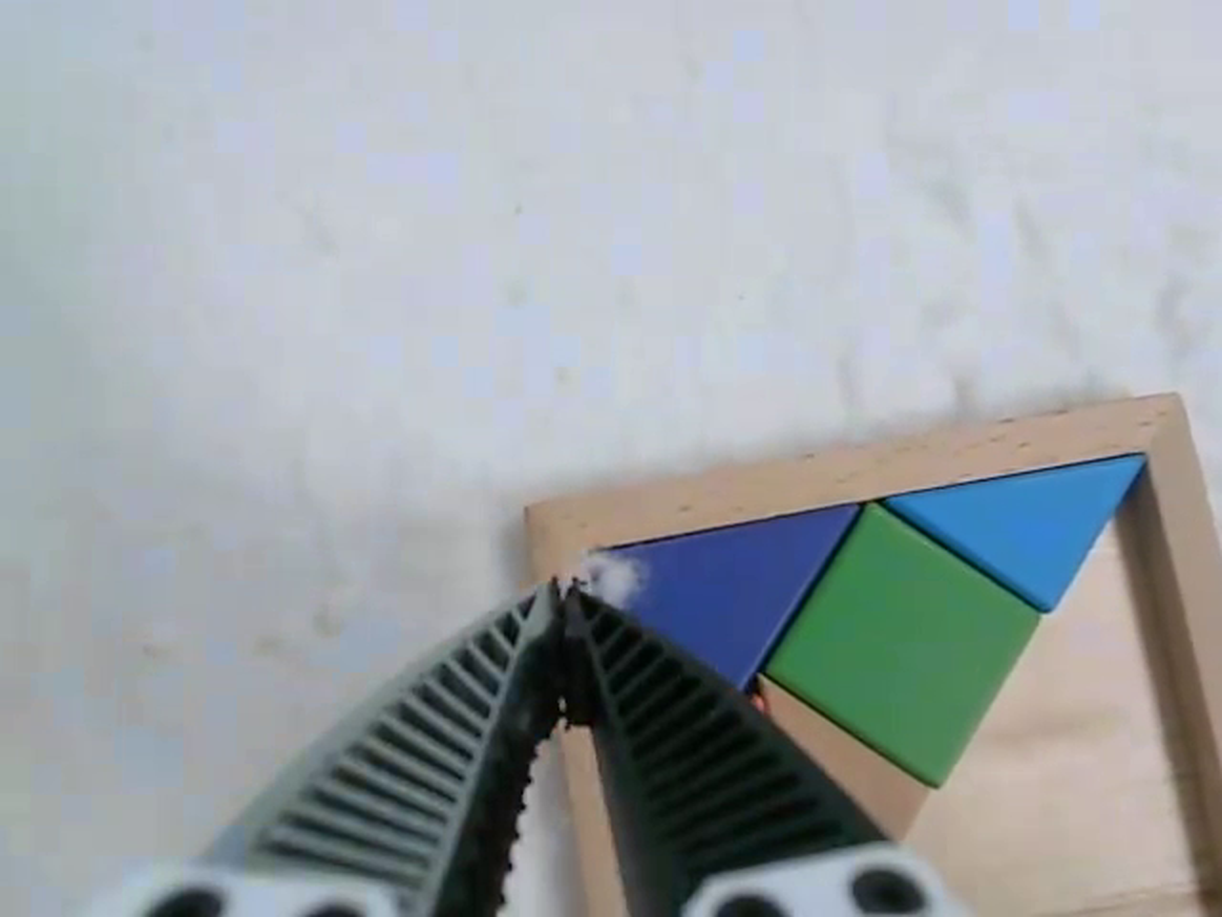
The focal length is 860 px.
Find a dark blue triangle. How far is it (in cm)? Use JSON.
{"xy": [736, 585], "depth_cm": 14.9}
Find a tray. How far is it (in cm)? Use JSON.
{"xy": [841, 478], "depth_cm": 15.5}
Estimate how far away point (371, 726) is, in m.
0.094
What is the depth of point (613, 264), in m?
0.164
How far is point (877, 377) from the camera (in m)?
0.162
